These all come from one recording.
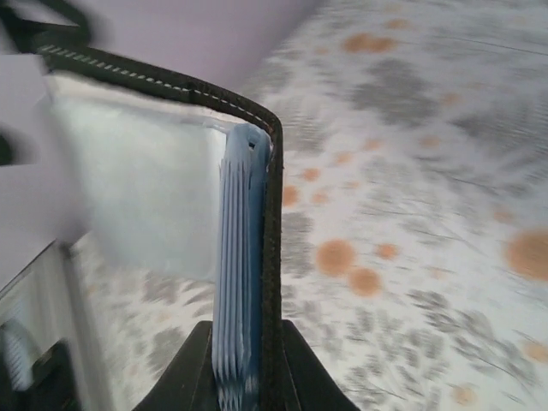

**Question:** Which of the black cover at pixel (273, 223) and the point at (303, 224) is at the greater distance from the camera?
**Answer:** The point at (303, 224)

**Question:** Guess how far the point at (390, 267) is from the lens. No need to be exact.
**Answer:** 367 millimetres

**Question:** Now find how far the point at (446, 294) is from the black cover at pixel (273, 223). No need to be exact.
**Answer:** 307 millimetres

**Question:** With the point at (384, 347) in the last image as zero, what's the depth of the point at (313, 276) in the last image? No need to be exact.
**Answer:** 61 millimetres

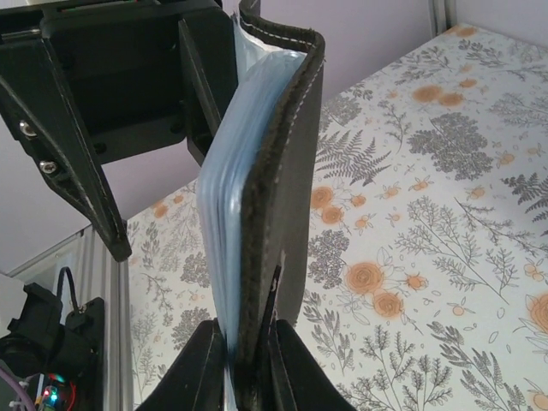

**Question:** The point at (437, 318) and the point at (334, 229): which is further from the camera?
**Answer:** The point at (334, 229)

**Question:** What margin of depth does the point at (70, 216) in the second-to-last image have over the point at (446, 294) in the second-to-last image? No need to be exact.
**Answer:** 299 millimetres

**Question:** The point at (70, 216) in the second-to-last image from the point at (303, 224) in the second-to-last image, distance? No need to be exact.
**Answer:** 449 millimetres

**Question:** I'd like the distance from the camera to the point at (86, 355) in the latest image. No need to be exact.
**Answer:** 475 millimetres

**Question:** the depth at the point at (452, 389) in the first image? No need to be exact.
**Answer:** 300 millimetres

